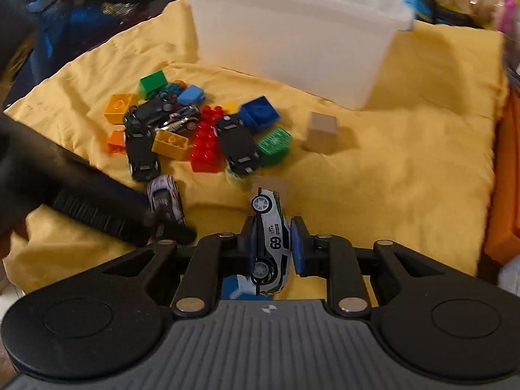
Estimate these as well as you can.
The 3D distance between the white plastic bin at (x=313, y=24) and the tan cube at (x=321, y=136) comes to 110 millimeters.
The real-world width of the tan cube at (x=321, y=136) is close to 28 millimeters.
